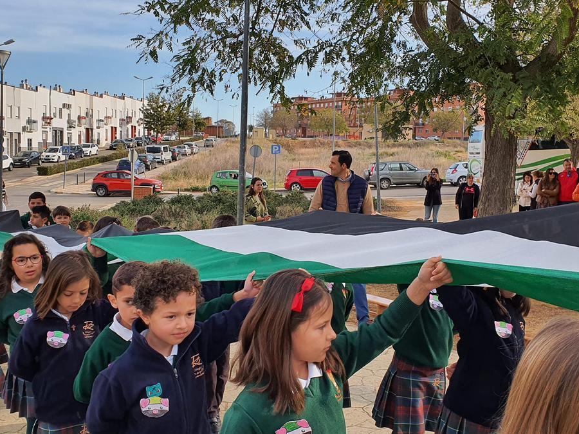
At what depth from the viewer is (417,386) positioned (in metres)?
3.72

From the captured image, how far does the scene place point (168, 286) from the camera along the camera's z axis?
8.75ft

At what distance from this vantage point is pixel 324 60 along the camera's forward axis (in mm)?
8821

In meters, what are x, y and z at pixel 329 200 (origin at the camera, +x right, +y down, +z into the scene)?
(0.43, -0.18, 6.95)

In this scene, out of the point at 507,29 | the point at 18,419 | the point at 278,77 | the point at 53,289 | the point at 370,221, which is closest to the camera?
the point at 53,289

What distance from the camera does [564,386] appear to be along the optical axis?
4.47ft

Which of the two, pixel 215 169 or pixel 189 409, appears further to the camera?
pixel 215 169

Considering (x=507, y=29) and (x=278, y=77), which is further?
(x=278, y=77)

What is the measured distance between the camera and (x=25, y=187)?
36985 millimetres

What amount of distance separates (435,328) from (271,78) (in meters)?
6.09

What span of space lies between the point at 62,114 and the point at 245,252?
72.8 meters

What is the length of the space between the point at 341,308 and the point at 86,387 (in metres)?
1.61

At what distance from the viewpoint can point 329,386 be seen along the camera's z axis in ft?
7.66

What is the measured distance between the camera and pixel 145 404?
8.74 ft

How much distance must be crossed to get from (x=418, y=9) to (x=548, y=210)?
5379mm

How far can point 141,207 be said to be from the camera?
1606 cm

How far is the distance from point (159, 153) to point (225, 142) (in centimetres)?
1375

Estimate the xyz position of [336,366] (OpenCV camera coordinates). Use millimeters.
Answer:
(180, 568, 2428)

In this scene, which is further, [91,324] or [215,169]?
[215,169]

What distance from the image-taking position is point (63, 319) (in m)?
3.51

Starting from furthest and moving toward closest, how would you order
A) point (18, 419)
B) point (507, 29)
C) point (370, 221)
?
point (507, 29), point (18, 419), point (370, 221)

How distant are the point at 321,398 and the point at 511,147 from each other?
257 inches

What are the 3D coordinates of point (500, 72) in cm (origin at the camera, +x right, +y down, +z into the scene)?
(218, -150, 662)
